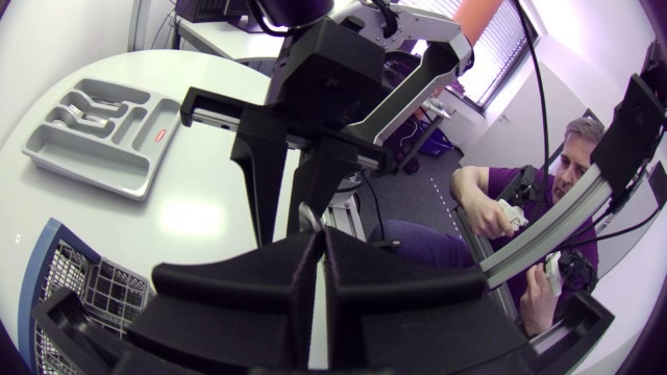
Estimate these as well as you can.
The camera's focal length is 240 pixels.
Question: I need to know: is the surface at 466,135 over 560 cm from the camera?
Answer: No.

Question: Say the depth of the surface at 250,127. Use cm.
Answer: 13.2 cm.

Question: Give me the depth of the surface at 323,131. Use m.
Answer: 0.155 m.

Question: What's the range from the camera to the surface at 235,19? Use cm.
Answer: 115.0 cm.

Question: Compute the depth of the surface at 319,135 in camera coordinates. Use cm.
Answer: 15.8 cm.

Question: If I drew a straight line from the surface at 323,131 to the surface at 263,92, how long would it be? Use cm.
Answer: 63.6 cm.

